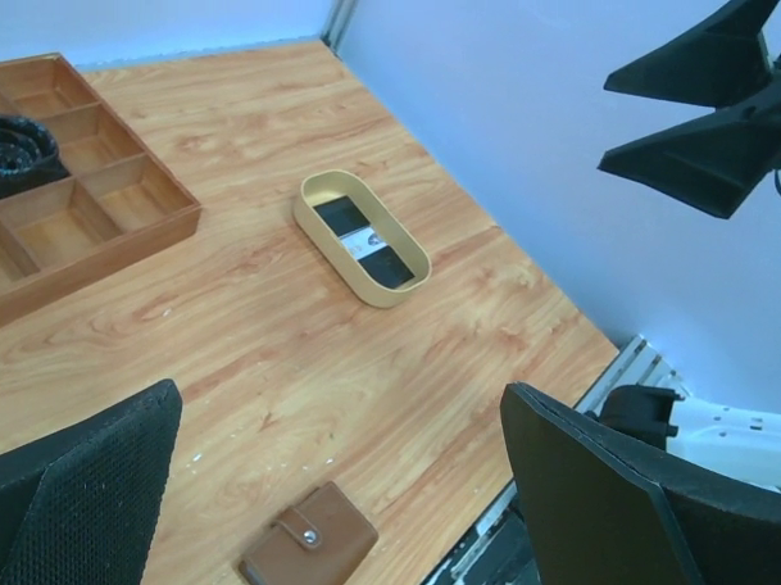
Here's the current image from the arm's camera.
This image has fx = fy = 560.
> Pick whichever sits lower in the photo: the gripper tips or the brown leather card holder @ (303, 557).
The brown leather card holder @ (303, 557) is lower in the photo.
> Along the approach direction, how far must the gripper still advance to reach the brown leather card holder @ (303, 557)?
About 5.6 centimetres.
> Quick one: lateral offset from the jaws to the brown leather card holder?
About 3.2 centimetres to the left.
